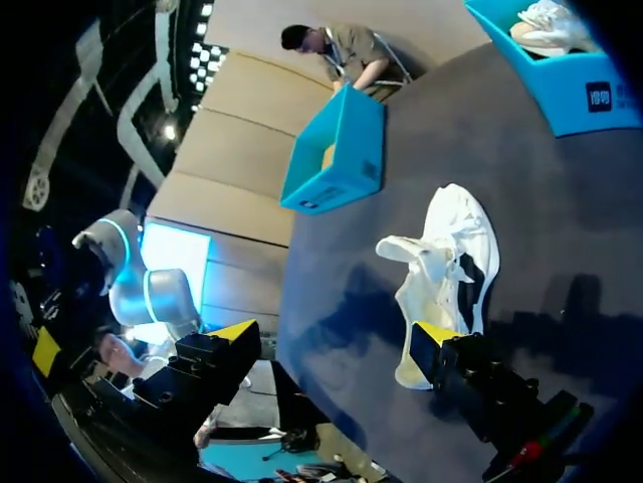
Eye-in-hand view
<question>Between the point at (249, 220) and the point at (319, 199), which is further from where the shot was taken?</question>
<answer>the point at (249, 220)</answer>
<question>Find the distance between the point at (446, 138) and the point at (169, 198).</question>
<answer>217.6 centimeters</answer>
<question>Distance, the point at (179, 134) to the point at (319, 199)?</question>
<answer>583.8 centimeters</answer>
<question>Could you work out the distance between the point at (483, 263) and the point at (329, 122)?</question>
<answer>64.2 centimeters</answer>
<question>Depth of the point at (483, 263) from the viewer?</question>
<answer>22.1 centimeters</answer>
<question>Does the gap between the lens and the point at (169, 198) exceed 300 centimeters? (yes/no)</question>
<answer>no</answer>
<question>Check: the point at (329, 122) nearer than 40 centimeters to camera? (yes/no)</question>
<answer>no</answer>
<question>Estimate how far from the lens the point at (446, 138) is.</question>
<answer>33.8 centimeters</answer>
